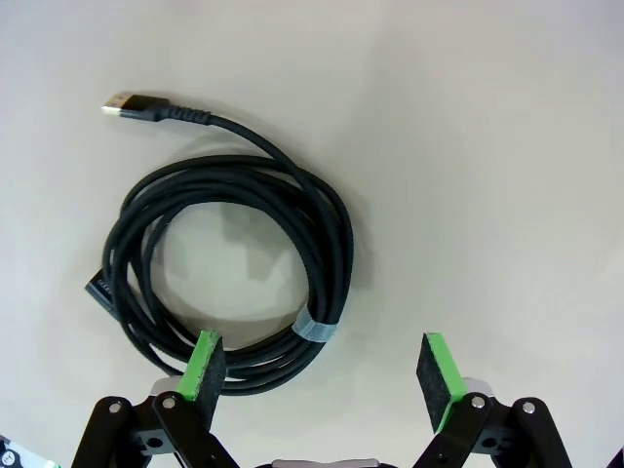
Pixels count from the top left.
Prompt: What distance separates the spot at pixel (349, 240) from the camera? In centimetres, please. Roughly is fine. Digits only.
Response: 16

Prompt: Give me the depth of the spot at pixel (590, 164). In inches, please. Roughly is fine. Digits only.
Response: 6

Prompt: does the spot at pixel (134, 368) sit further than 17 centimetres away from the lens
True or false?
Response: true

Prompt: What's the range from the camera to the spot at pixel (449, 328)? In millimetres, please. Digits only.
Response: 188

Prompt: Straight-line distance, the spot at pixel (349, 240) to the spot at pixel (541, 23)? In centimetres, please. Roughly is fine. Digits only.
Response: 14

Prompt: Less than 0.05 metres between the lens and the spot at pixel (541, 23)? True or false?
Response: false

